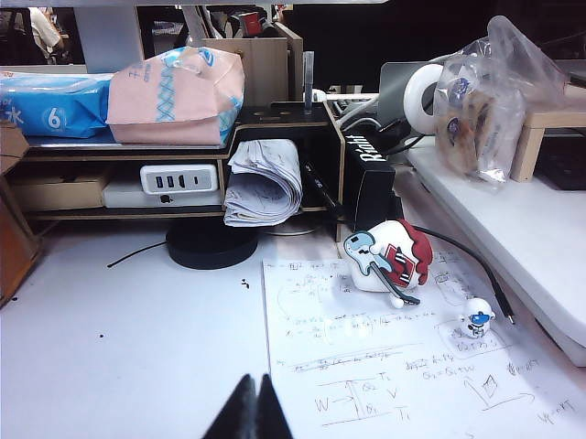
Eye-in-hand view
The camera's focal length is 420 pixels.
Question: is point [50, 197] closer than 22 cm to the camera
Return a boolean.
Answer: false

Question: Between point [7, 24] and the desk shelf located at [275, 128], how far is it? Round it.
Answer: 314 cm

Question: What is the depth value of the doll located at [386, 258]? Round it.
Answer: 36 cm

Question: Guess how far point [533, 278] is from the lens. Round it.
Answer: 33 cm

